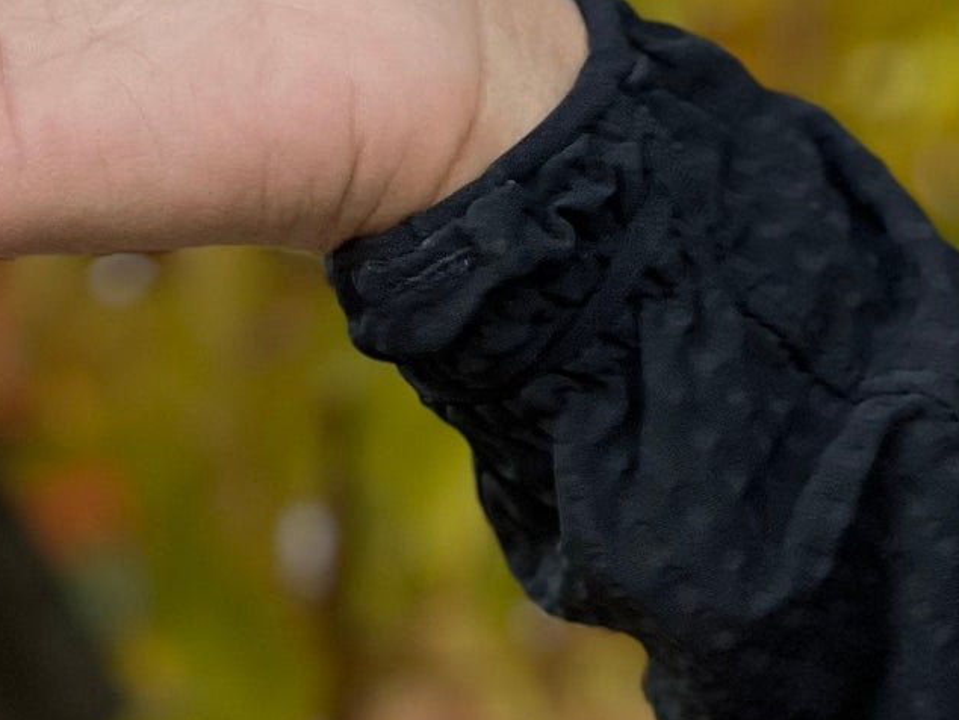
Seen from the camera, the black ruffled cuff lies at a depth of 527mm.
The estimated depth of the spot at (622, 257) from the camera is 533mm.
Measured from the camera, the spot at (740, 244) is 538mm away.
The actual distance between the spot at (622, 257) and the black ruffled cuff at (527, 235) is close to 15mm.
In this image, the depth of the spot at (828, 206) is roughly 543mm.
